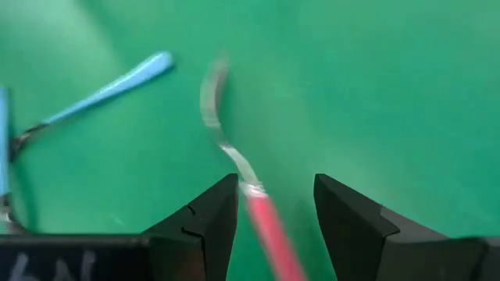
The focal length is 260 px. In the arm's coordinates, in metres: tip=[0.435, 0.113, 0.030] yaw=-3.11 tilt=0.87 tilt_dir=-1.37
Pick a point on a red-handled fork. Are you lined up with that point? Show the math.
Red-handled fork: at (262, 215)
Where the gripper would land, going straight down: (285, 200)
Error right in the picture ≈ -0.012 m
Error up in the picture ≈ -0.007 m
Picture right, in the arm's axes = (cos(yaw), sin(yaw)) = (cos(-3.11), sin(-3.11)) = (-1.000, -0.032)
Picture up, in the arm's axes = (-sin(yaw), cos(yaw)) = (0.032, -1.000)
Move = error right × picture right + error up × picture up = -0.012 × (-1.000, -0.032) + (-0.007) × (0.032, -1.000) = (0.012, 0.007) m
New position = tip + move = (0.435, 0.113) + (0.012, 0.007) = (0.447, 0.120) m
Distance to move = √(0.012² + 0.007²) = 0.014 m
Lined up (within 0.02 m)? 0.014 < 0.02, so yes
